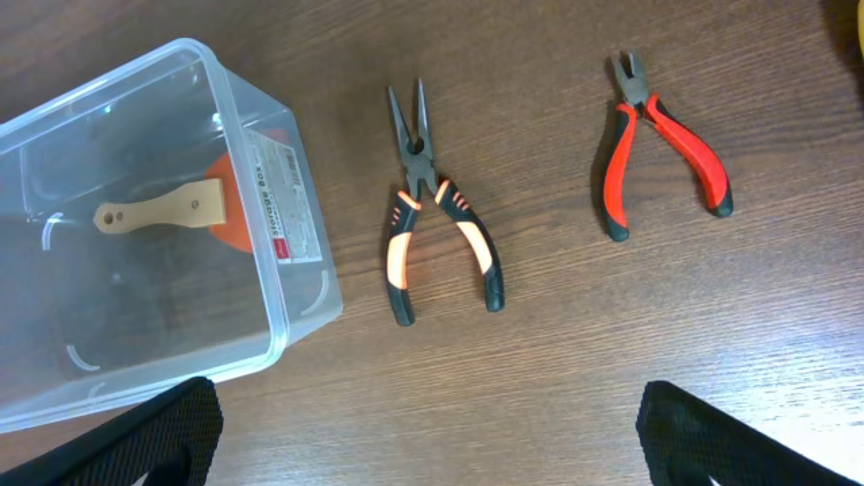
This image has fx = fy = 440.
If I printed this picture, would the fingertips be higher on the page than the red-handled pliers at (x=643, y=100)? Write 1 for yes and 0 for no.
0
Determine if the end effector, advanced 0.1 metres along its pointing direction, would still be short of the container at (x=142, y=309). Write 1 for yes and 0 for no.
1
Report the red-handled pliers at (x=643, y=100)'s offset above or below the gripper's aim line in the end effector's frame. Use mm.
up: 40 millimetres
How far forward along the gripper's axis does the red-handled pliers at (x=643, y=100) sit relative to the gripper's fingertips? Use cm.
approx. 20.1 centimetres
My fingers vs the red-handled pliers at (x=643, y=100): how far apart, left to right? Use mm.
right: 127 millimetres
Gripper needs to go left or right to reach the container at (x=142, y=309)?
left
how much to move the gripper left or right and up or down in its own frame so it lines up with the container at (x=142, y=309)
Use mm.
left: 246 millimetres, down: 137 millimetres
